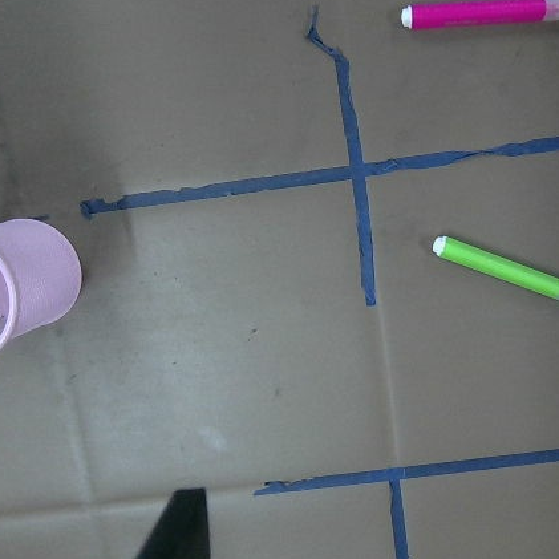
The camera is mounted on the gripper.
1. Give the end-effector-frame move to the pink pen, all three parts. I need it in cm.
right 9.4 centimetres / up 21.7 centimetres / forward 28.4 centimetres
